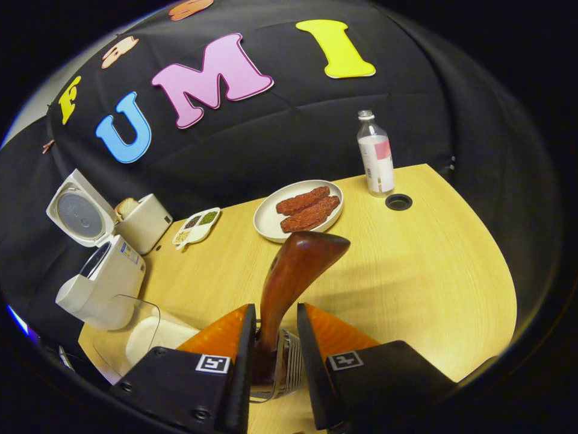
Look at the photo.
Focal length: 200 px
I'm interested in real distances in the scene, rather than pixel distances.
straight-line distance pixel x=253, y=140 to pixel x=256, y=81:
21.7cm
pixel x=150, y=294-to-pixel x=256, y=81 depth gap:
6.1cm
pixel x=238, y=240–pixel x=412, y=106 distance:
68.1cm
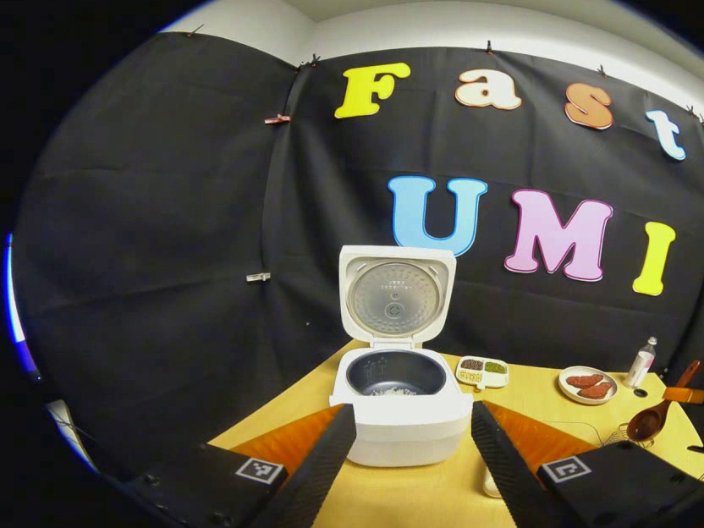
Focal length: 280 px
straight-line distance pixel x=301, y=430 to pixel x=272, y=142:
116.7cm
pixel x=216, y=194–pixel x=273, y=437 distance:
95.3cm
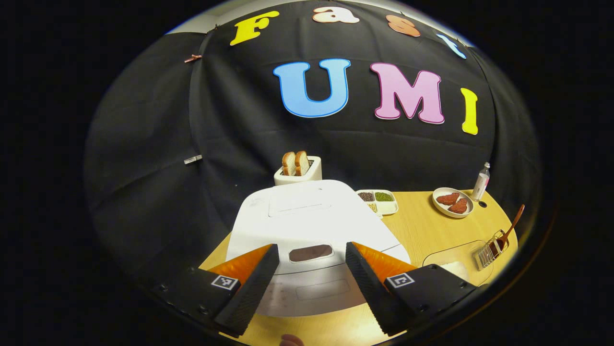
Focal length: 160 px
straight-line distance pixel x=237, y=119 to pixel x=267, y=121:
16.2cm
pixel x=258, y=153–pixel x=230, y=269 distance:
67.7cm
